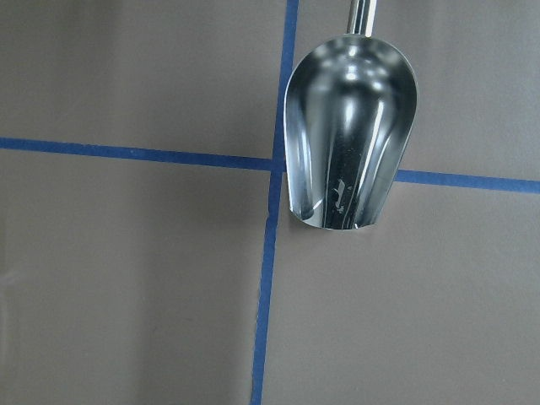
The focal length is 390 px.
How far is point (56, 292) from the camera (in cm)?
34.4
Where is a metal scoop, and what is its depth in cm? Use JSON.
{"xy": [350, 126], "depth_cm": 29.3}
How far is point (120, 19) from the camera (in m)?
0.338
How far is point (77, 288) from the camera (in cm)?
34.3
